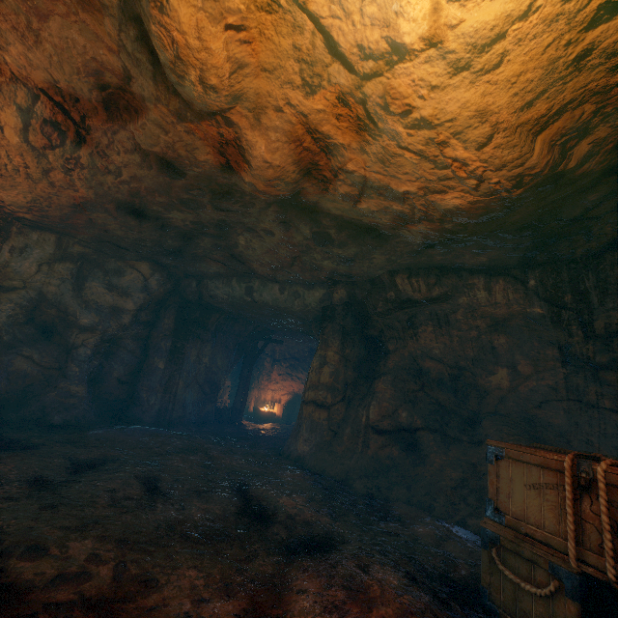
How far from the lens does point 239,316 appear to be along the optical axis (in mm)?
12961

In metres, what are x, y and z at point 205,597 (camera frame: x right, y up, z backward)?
(-0.94, -2.60, -2.79)

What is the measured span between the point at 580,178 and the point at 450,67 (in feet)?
8.20

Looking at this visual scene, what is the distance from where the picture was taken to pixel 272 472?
7.09 metres

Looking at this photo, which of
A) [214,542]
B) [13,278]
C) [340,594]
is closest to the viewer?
[340,594]

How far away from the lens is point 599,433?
598 cm

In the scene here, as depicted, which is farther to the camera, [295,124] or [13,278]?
[13,278]

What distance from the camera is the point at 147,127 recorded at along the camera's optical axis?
4016 mm

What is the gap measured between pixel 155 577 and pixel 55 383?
26.3 feet

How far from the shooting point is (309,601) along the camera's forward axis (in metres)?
2.84

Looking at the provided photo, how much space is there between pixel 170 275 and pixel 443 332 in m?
8.93

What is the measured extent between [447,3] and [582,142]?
226 centimetres

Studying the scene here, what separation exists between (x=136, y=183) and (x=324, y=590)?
6305mm

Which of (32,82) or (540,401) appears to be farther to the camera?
(540,401)

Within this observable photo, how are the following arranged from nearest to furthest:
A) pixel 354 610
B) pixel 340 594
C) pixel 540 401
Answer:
pixel 354 610
pixel 340 594
pixel 540 401

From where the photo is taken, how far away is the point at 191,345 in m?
11.7

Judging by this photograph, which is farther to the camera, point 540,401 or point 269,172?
point 540,401

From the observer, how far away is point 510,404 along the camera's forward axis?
7367 millimetres

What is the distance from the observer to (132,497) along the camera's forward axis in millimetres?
4172

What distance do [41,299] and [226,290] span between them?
16.8 feet

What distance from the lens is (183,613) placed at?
2.53 metres

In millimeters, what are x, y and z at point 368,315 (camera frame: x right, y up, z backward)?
(1688, -178, -8781)

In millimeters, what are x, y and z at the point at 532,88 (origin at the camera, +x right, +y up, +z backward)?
(1871, 1847, -2586)
